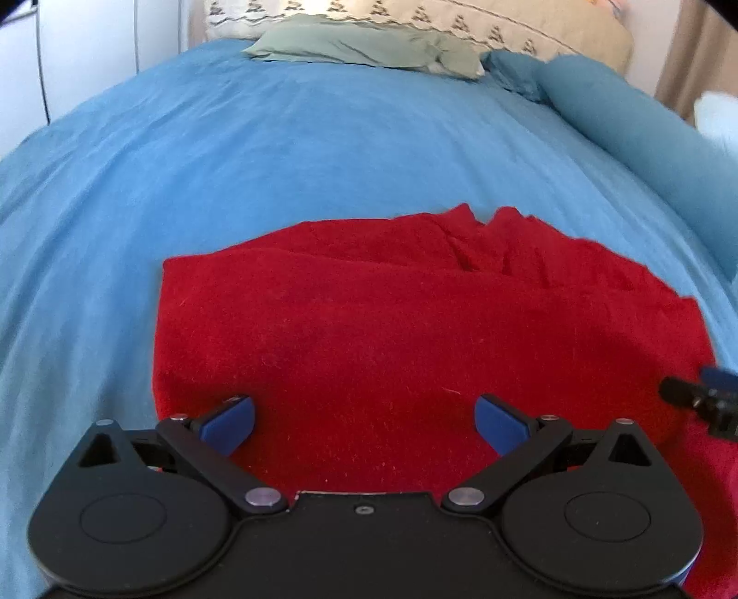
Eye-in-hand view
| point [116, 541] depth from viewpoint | 0.04 m. |
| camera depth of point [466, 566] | 0.04 m. |
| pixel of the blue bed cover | [276, 161] |
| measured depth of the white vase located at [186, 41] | Not visible. |
